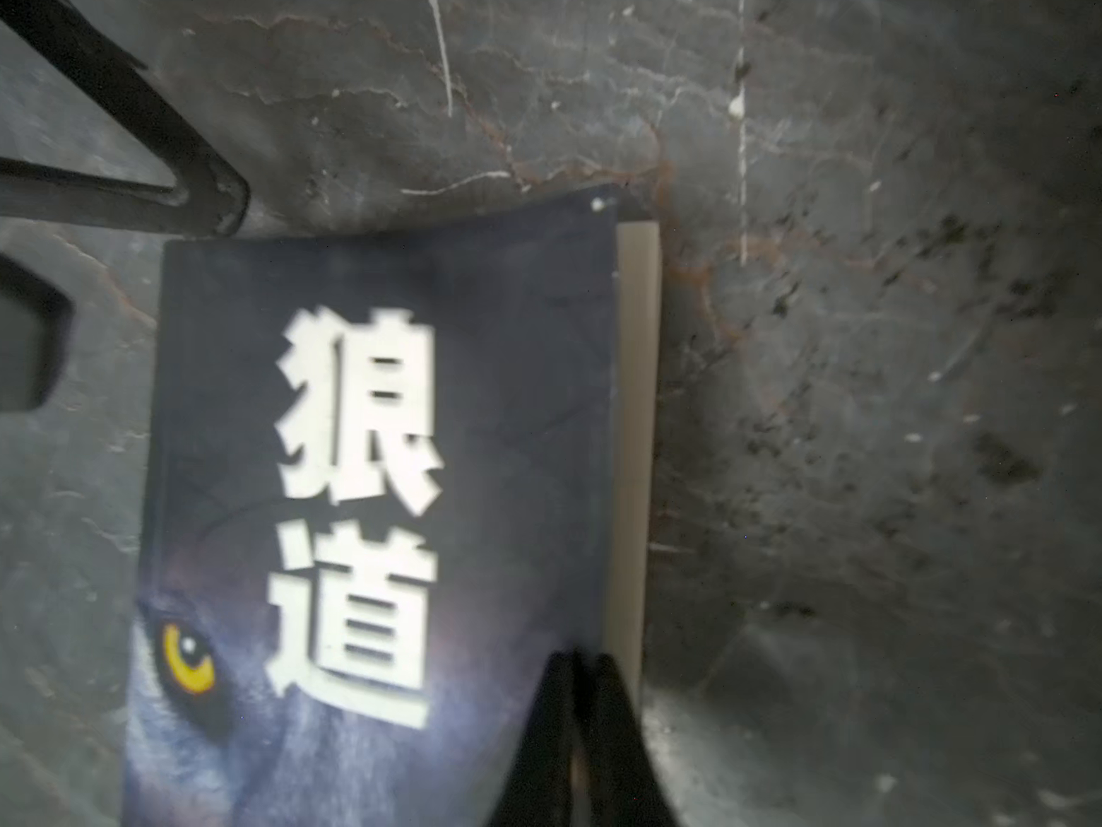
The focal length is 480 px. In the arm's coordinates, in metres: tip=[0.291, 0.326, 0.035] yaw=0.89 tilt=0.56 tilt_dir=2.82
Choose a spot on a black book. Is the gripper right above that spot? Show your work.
Black book: pixel (403, 413)
Where the gripper would land: (601, 648)
Error right in the picture ≈ -0.047 m
Error up in the picture ≈ 0.050 m
Picture right, in the arm's axes = (cos(yaw), sin(yaw)) = (cos(0.89), sin(0.89)) = (0.629, 0.777)
Picture up, in the arm's axes = (-sin(yaw), cos(yaw)) = (-0.777, 0.629)
Move = error right × picture right + error up × picture up = -0.047 × (0.629, 0.777) + 0.050 × (-0.777, 0.629) = (-0.068, -0.005) m
Goal = tip + move = (0.291, 0.326) + (-0.068, -0.005) = (0.223, 0.321) m
Length of the move = √((-0.068)² + (-0.005)²) = 0.068 m
Lined up (within 0.02 m)? 0.068 ≥ 0.02, so no
